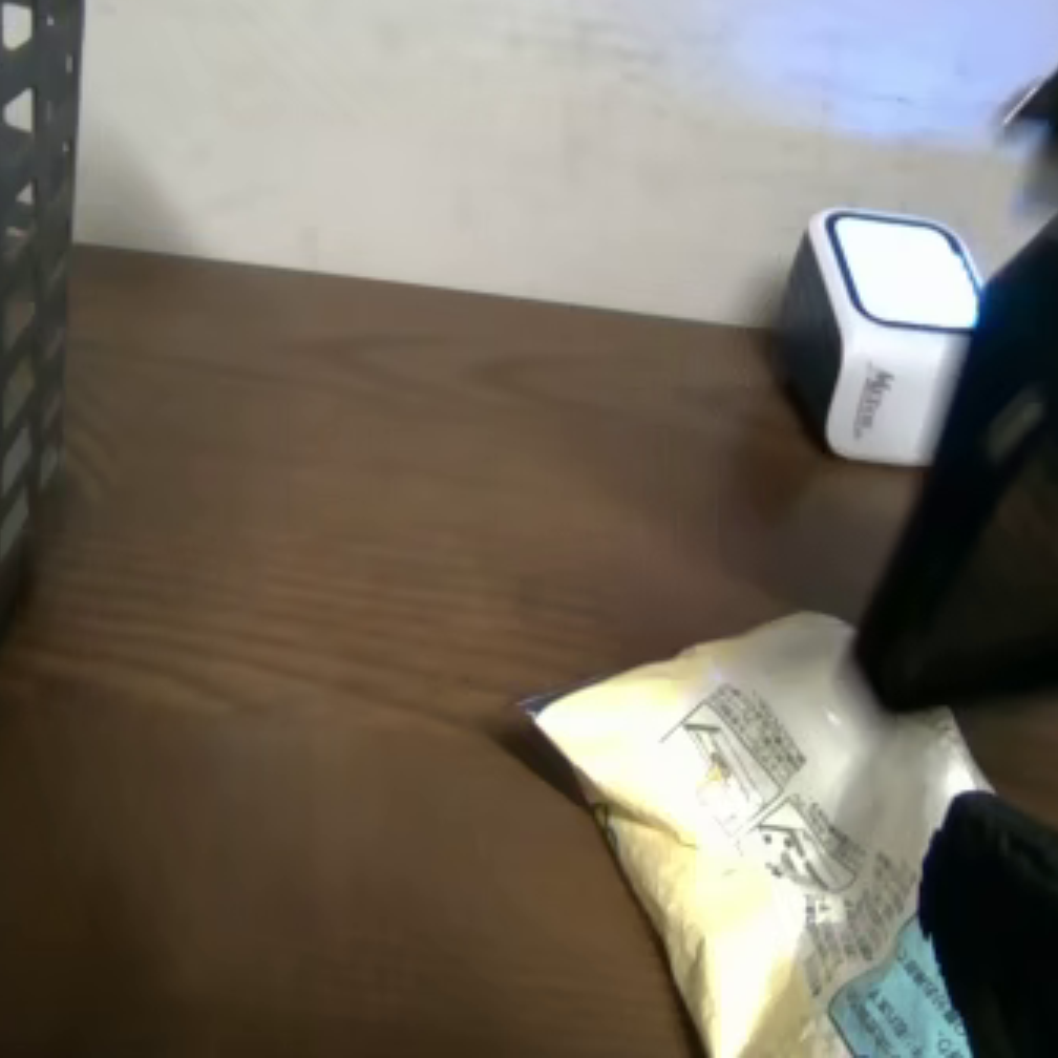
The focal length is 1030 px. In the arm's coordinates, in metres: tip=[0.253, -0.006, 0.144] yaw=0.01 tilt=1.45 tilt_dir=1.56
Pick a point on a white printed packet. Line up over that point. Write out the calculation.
White printed packet: at (773, 791)
Spot straight below the gripper: below the image
Offset right in the image ≈ 0.106 m
Offset up in the image ≈ 0.115 m
Image right, in the arm's axes = (cos(yaw), sin(yaw)) = (cos(0.01), sin(0.01)) = (1.000, 0.010)
Image up, in the arm's axes = (-sin(yaw), cos(yaw)) = (-0.010, 1.000)
Move = offset right × image right + offset up × image up = 0.106 × (1.000, 0.010) + 0.115 × (-0.010, 1.000) = (0.105, 0.116) m
Target = tip + move = (0.253, -0.006) + (0.105, 0.116) = (0.358, 0.110) m
Length of the move = √(0.105² + 0.116²) = 0.156 m
Lined up to begin with (within 0.02 m)? 0.156 ≥ 0.02, so no
